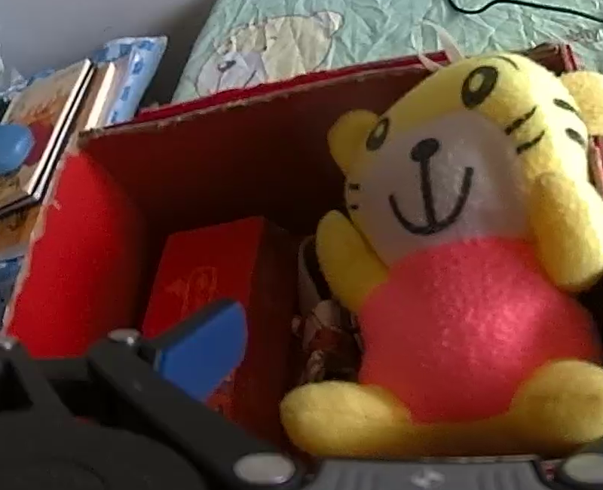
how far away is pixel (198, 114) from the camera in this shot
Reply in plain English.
Maybe 0.302 meters.
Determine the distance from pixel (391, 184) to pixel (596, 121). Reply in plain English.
About 0.087 meters, straight-line.
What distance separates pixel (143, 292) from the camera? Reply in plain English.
I'd estimate 0.378 meters.
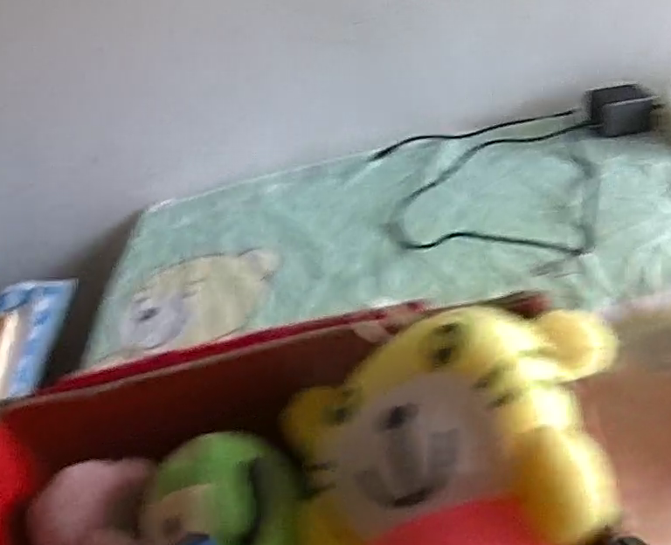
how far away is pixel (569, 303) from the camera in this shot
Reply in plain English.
Maybe 0.446 meters.
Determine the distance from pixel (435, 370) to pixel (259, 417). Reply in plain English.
About 0.117 meters, straight-line.
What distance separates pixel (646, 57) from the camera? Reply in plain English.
I'd estimate 0.615 meters.
